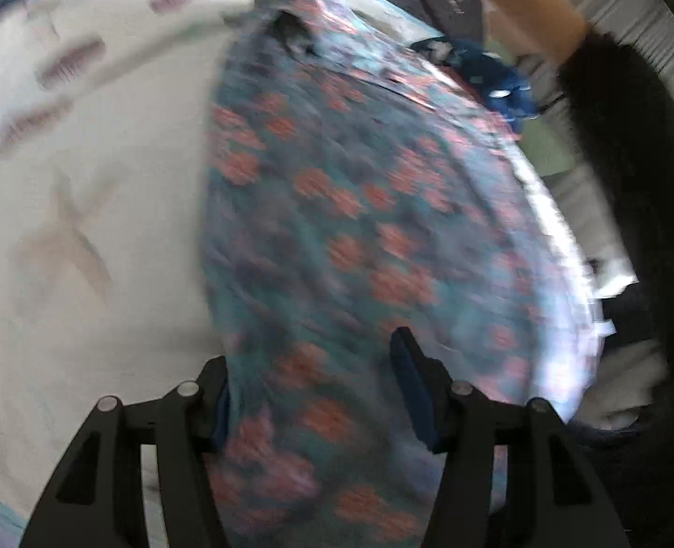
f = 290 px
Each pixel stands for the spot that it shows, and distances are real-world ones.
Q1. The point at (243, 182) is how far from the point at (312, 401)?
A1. 4.1 in.

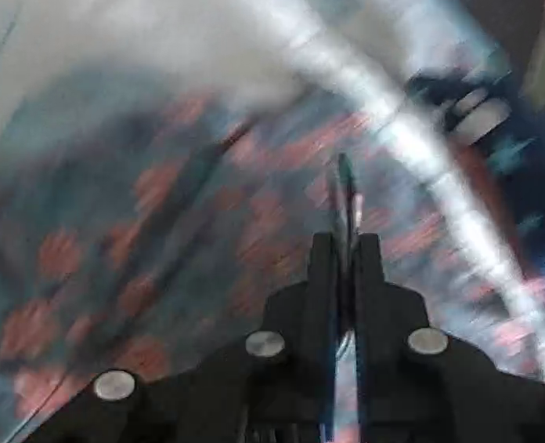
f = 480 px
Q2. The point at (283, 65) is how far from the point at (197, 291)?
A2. 6.6 in.

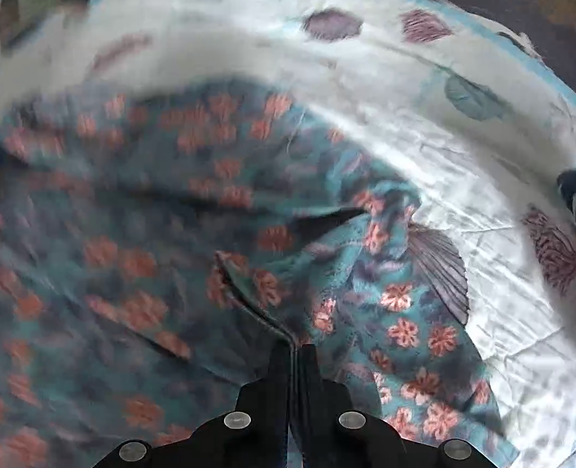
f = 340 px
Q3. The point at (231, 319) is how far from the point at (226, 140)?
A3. 4.9 in.

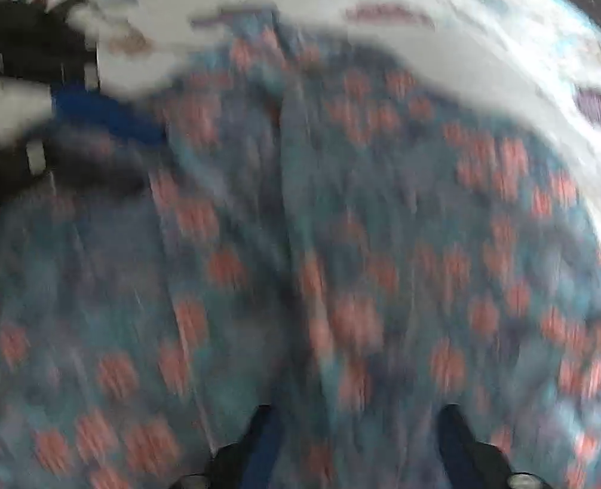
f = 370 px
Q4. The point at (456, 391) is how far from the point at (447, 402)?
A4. 0.2 in.

